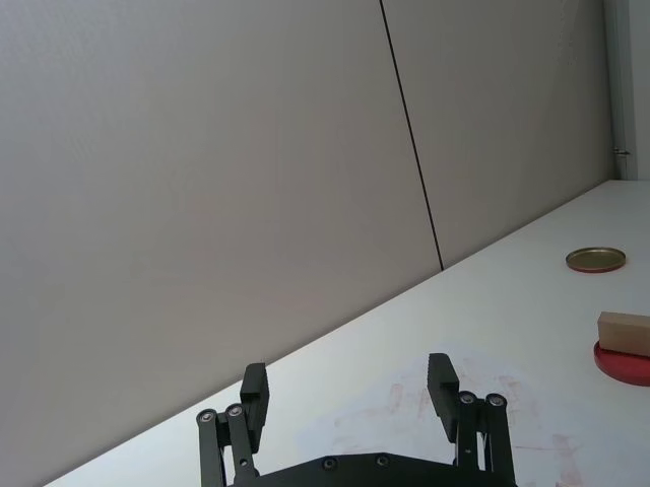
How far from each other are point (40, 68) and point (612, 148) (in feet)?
2.993

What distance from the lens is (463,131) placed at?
595 mm

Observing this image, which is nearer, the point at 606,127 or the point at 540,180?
the point at 540,180

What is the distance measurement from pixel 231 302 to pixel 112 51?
0.937 feet

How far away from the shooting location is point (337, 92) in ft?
1.627

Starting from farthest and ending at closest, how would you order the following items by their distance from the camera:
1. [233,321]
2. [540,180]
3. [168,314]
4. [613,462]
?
[540,180] > [233,321] > [168,314] > [613,462]

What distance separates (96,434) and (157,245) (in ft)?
0.682

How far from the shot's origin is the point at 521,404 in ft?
1.082

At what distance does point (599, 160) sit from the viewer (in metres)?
0.758

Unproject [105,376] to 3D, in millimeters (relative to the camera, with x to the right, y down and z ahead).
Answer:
(-231, 145, 413)

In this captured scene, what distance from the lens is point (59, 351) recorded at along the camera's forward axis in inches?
15.41

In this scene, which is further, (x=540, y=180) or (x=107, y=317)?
(x=540, y=180)

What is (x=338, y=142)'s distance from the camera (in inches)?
19.87

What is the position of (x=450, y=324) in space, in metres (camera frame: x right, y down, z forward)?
(0.146, 0.102, 0.470)

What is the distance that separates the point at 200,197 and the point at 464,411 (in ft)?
1.184

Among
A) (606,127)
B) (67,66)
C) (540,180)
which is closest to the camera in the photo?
(67,66)

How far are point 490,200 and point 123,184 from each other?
523 mm

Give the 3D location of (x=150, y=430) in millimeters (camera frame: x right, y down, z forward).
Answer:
(-190, 210, 430)

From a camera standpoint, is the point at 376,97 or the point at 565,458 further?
the point at 376,97

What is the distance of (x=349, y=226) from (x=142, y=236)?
0.249 metres

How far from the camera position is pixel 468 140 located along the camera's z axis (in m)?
0.603

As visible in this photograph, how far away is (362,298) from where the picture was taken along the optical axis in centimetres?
54.9

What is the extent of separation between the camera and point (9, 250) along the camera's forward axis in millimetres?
364
